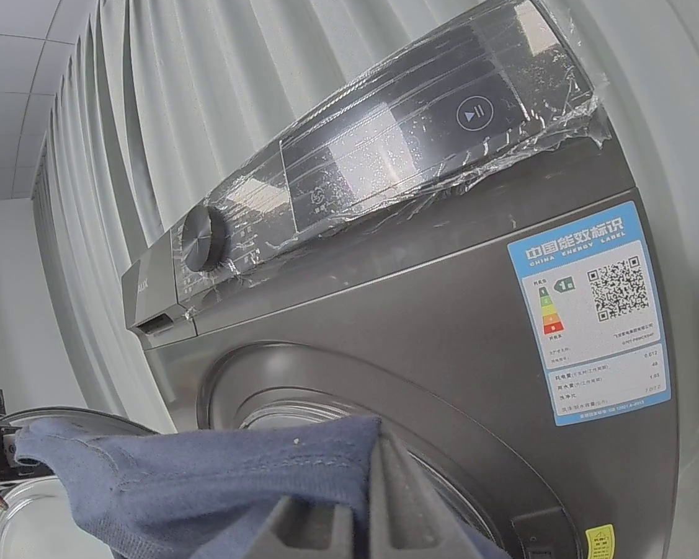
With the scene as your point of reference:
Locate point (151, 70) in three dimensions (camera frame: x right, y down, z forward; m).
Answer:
(-0.899, -0.924, 1.134)

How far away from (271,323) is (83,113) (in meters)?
2.162

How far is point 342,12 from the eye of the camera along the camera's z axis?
0.684 m

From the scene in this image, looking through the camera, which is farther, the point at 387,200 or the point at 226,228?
the point at 226,228

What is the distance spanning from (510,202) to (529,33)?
0.287ft

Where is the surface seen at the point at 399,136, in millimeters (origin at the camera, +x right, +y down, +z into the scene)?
(28, -78, 166)

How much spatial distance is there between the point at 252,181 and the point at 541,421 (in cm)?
26.0

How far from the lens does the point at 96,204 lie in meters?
1.417

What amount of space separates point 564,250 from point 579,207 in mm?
22

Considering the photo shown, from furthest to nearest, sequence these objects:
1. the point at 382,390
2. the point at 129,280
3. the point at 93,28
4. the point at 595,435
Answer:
the point at 93,28, the point at 129,280, the point at 382,390, the point at 595,435

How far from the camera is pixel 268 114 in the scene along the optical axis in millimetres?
893

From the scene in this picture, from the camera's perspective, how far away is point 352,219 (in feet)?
0.613

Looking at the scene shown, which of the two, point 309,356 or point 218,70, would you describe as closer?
point 309,356

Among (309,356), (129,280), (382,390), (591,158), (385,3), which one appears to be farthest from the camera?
(385,3)

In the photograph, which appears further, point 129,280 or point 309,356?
point 129,280

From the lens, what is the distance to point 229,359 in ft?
1.074

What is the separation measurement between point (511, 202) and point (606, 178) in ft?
0.159

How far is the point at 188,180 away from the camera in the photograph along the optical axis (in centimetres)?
111.1

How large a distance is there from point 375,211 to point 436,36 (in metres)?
0.107

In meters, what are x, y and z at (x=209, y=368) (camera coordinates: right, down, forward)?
(-0.156, 0.101, 0.341)

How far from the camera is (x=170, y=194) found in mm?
1182

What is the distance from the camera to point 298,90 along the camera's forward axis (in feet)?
2.702

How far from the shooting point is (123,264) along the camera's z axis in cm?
130.8
